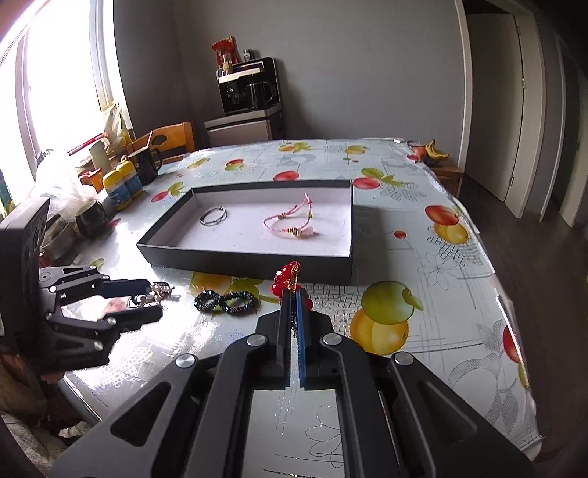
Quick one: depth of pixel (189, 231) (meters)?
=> 0.353
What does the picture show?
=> A black robot gripper with a red item at its tips works over a fruit-patterned table that holds an open box and small beaded items.
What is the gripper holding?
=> A small red beaded item.
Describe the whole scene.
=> A table with a fruit-patterned cover fills most of the view, with an open, shallow box with dark sides on it holding a ring-shaped item and a pinkish strand. Black gripper fingers reach in from the bottom with something red at their tips, and another black robotic gripper is at the left. Jars and other items sit along the table's left side, with a grey wall, a dark appliance and a doorway behind.
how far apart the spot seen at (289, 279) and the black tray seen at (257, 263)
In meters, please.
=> 0.104
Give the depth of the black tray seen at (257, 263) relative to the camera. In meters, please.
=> 0.235
